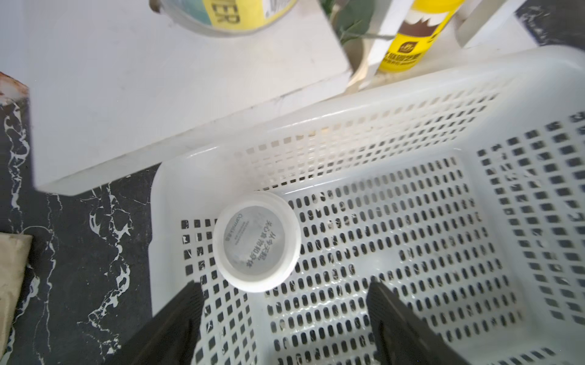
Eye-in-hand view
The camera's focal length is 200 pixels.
Operator: L/R offset to the basket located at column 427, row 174 from the tips?
Robot: 0.163 meters right
Operator: L/R offset to the yellow bottle from the tips?
Robot: 0.126 meters right
Operator: In the wrist camera image, does the gripper need to move up or down to point straight at the yellow bottle?
Robot: up
Operator: Distance from the jaw tips to the yellow bottle along the approach axis?
Robot: 0.158 meters
Operator: In this picture, how far from the camera is the basket?
Robot: 0.235 meters
